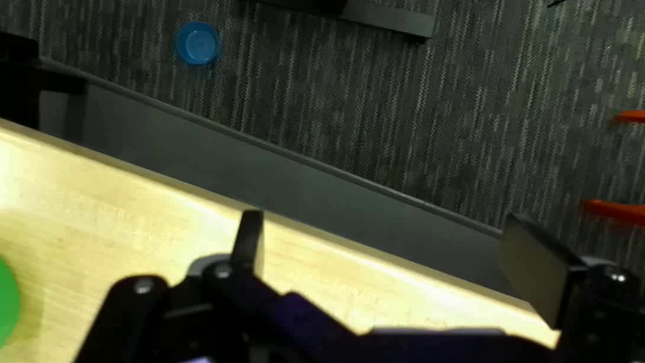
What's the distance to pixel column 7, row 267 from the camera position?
Estimated at 32.0 cm.
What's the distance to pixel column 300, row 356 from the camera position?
Estimated at 8.1 cm.
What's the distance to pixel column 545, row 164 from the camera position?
Estimated at 128.3 cm.
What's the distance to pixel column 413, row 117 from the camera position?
Estimated at 126.0 cm.
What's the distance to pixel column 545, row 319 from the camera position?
Estimated at 13.6 cm.
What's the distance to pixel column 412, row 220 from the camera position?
Estimated at 126.5 cm.
